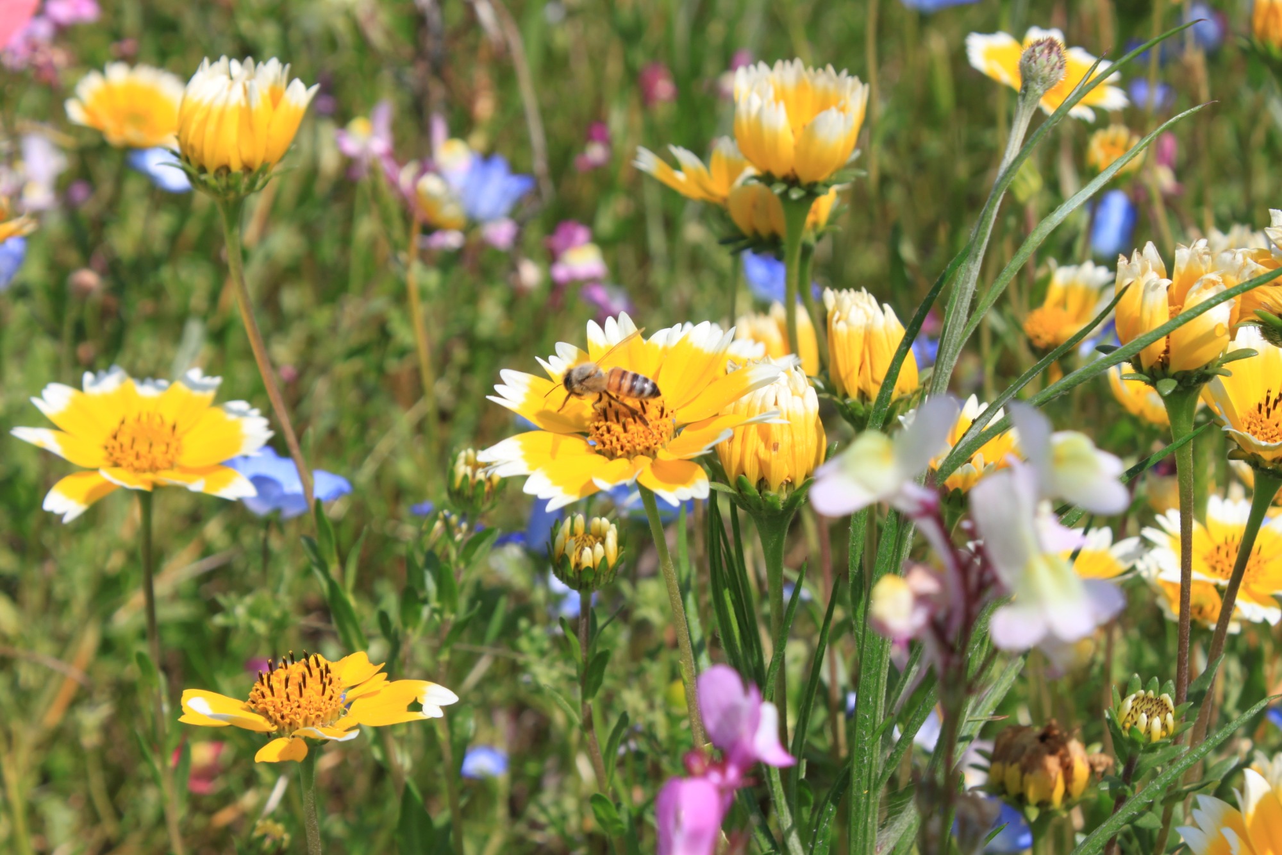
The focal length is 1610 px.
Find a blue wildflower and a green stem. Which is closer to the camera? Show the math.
Blue wildflower: pixel (283, 484), depth ≈ 25.2 cm
Green stem: pixel (1183, 473), depth ≈ 18.0 cm
Comparison: 18.0 < 25.2
Closer: green stem
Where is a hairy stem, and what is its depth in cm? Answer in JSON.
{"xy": [256, 340], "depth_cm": 20.3}
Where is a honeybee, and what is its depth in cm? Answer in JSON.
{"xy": [609, 381], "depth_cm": 18.7}
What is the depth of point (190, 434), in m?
0.230
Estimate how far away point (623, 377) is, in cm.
18.7
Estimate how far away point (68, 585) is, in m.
0.302
